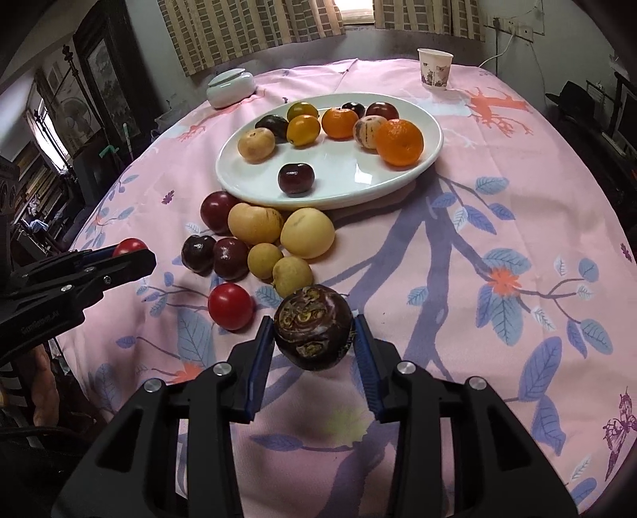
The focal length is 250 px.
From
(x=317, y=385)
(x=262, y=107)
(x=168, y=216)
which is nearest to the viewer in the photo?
(x=317, y=385)

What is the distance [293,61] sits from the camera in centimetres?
94.1

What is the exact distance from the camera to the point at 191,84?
110.4 centimetres

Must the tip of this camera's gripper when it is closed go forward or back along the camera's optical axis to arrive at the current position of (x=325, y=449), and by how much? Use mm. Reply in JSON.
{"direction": "back", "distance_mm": 27}

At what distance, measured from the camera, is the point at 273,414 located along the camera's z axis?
0.122 meters

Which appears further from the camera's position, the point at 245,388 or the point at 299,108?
the point at 299,108

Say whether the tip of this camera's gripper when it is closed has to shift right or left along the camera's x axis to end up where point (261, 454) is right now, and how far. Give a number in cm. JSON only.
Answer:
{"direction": "left", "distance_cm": 3.0}

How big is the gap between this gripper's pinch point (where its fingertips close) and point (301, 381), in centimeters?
3.7

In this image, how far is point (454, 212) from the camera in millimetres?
183

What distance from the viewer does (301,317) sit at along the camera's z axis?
112mm

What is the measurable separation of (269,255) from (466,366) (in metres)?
0.148

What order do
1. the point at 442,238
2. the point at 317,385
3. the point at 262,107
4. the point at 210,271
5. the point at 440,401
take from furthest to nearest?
the point at 262,107, the point at 210,271, the point at 442,238, the point at 317,385, the point at 440,401

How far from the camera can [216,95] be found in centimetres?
49.4

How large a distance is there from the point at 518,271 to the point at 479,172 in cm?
11.7

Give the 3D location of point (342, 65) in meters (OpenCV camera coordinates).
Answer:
(0.076, -0.542, 0.520)

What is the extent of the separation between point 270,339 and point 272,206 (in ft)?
0.366

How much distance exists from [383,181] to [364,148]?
0.213 feet

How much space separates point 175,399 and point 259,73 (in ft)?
4.763

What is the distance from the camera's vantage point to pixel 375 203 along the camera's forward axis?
20.5 cm

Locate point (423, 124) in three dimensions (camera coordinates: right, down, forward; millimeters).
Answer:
(126, -158, 233)

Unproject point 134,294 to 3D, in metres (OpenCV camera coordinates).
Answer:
(-0.190, 0.036, 0.206)

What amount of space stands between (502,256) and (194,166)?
0.413 m

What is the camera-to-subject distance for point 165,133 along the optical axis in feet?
1.635

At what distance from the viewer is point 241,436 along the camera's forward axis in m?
0.109

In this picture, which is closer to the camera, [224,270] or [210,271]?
[224,270]

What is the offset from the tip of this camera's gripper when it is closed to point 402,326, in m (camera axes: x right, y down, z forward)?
(0.053, 0.004, 0.012)

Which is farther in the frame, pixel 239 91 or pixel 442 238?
pixel 239 91
